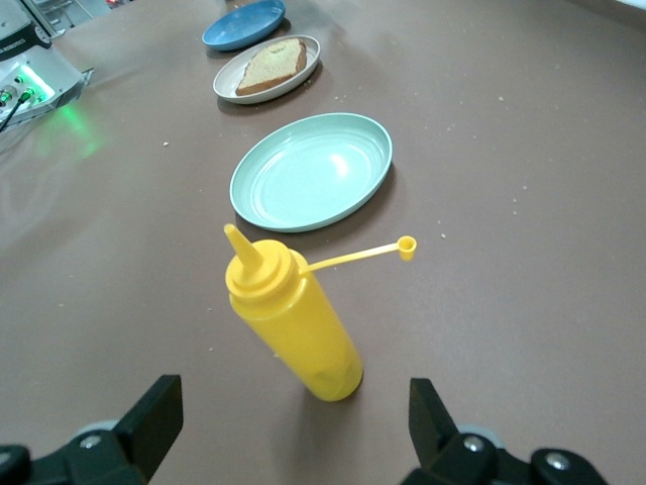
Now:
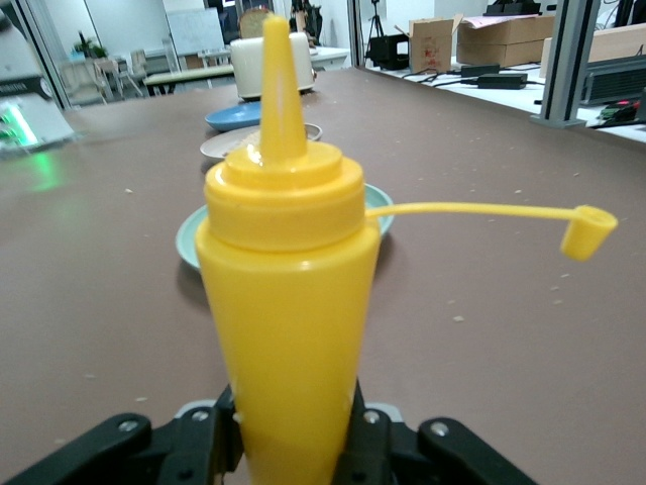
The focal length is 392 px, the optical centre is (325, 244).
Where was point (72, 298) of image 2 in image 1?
[168, 254]
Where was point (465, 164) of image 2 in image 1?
[457, 67]
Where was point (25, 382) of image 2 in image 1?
[170, 317]
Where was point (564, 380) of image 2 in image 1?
[509, 273]
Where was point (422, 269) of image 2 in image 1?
[418, 194]
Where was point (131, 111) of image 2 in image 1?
[119, 29]
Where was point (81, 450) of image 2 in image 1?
on the gripper
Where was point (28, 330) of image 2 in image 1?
[152, 283]
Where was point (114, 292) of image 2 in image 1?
[196, 245]
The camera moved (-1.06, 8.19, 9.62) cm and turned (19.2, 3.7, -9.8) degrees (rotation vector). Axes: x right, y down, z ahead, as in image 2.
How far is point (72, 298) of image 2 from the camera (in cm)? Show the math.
Same point in image 1: (168, 254)
Lens distortion: small
Without the rotation = (168, 254) rotated by (-19.2, -3.7, 9.8) degrees = (117, 361)
Parallax in y = 361 − 298 = 63 px
Pixels from centre = 361 − 244 = 117 px
Depth = (focal length × move down − pixels from centre × move ahead) / parallax = (392 × 8.19 − 117 × 9.62) / 63 = (3210.48 − 1125.54) / 63 = 2084.94 / 63 = 33.1 cm
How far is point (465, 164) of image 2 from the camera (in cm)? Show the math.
Same point in image 1: (457, 67)
Lens distortion: small
Without the rotation = (457, 67) rotated by (-19.2, -3.7, 9.8) degrees = (435, 230)
Parallax in y = 230 − 164 = 66 px
Pixels from centre = 230 − 244 = -14 px
Depth = (focal length × move down − pixels from centre × move ahead) / parallax = (392 × 8.19 − (-14) × 9.62) / 66 = (3210.48 − (-134.68)) / 66 = 3345.16 / 66 = 50.7 cm
